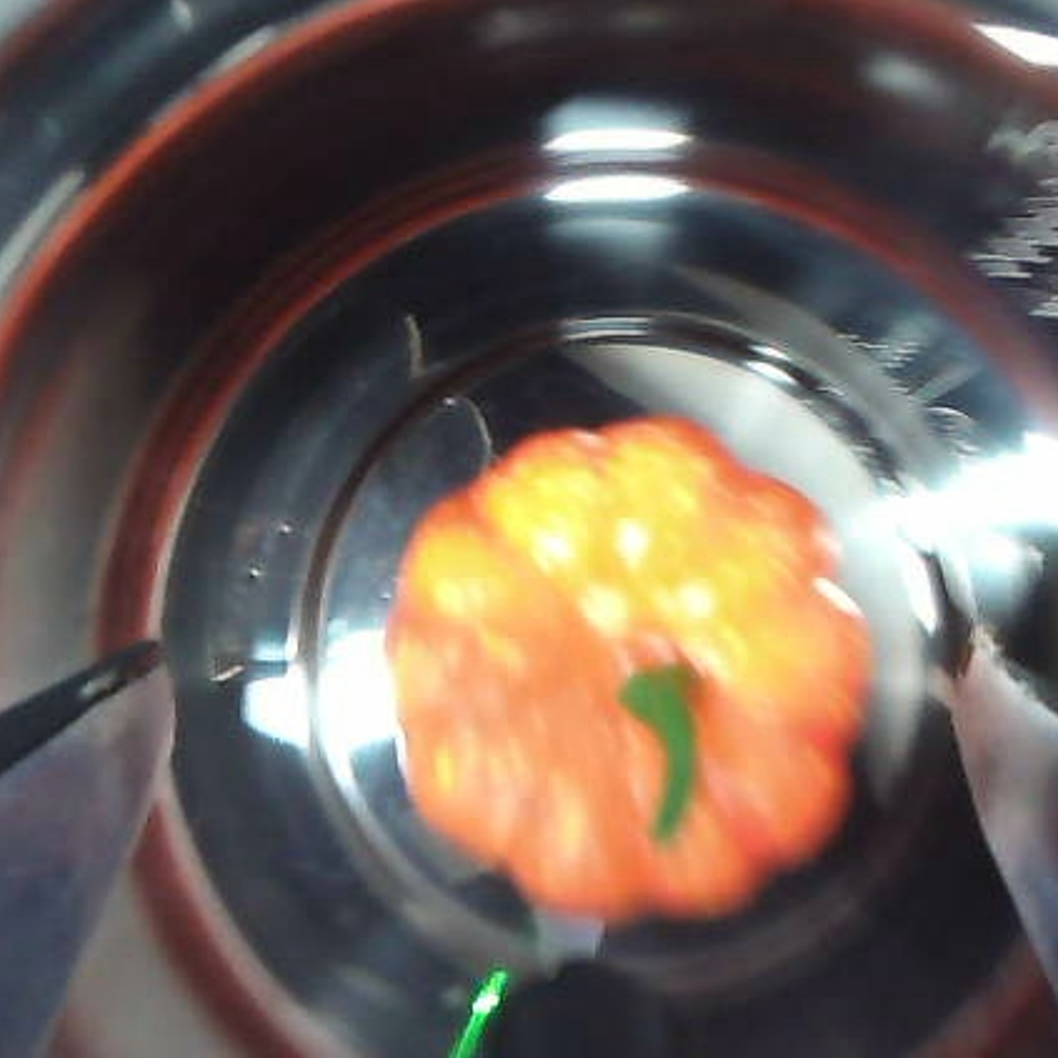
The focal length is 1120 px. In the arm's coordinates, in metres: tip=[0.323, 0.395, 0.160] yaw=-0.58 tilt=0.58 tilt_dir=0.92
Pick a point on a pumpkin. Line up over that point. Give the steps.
Pumpkin: at (624, 659)
Spot straight below the gripper: (557, 675)
Error right in the image ~ 0.009 m
Error up in the image ~ 0.002 m
Image right, in the arm's axes = (cos(yaw), sin(yaw)) = (cos(-0.58), sin(-0.58)) = (0.836, -0.548)
Image up, in the arm's axes = (-sin(yaw), cos(yaw)) = (0.548, 0.836)
Move = error right * image right + error up * image up = 0.009 * (0.836, -0.548) + 0.002 * (0.548, 0.836) = (0.009, -0.003) m
Target = tip + move = (0.323, 0.395) + (0.009, -0.003) = (0.332, 0.392) m
Length of the move = sqrt(0.009**2 + (-0.003)**2) = 0.009 m
Lined up before moving (within 0.02 m)? 0.009 < 0.02, so yes
